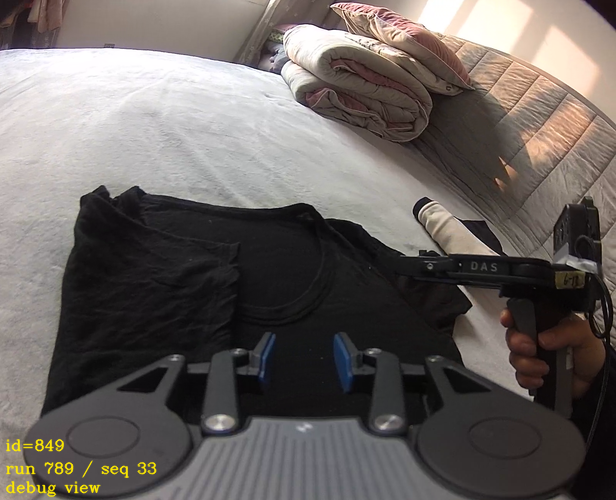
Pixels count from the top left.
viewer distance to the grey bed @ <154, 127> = 36.1 centimetres.
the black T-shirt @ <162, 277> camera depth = 19.6 centimetres.
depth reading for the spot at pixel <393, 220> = 45.7 centimetres.
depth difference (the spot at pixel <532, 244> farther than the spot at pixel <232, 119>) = 18.5 centimetres.
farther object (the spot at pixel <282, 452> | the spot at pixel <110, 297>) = The spot at pixel <110, 297>.
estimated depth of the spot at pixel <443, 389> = 7.1 centimetres.
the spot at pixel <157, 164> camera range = 30.0 centimetres.
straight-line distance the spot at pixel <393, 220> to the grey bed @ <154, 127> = 41.3 centimetres.
